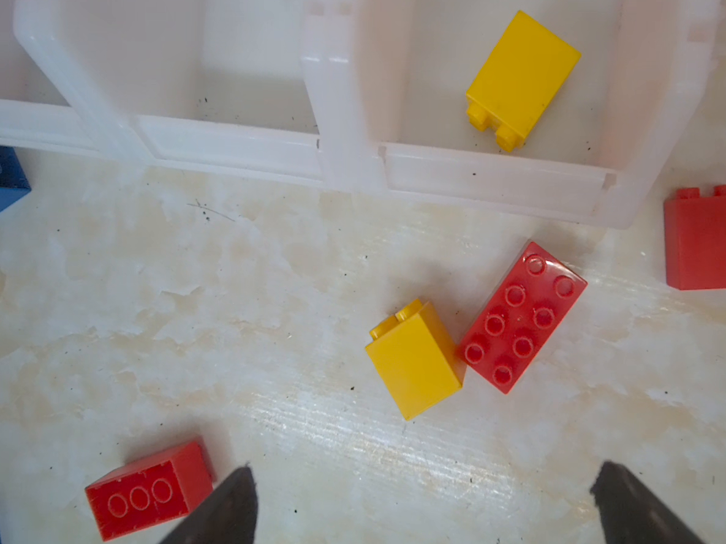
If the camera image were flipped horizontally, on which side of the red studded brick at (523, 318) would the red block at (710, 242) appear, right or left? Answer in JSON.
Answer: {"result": "left"}
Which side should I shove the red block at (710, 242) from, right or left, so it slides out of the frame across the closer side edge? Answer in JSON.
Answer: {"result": "left"}
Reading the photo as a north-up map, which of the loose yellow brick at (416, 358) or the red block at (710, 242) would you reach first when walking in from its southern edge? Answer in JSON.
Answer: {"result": "the loose yellow brick"}
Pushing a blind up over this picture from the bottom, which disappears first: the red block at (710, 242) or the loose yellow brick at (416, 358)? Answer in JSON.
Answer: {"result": "the loose yellow brick"}
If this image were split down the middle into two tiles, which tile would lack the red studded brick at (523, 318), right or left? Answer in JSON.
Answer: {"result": "left"}
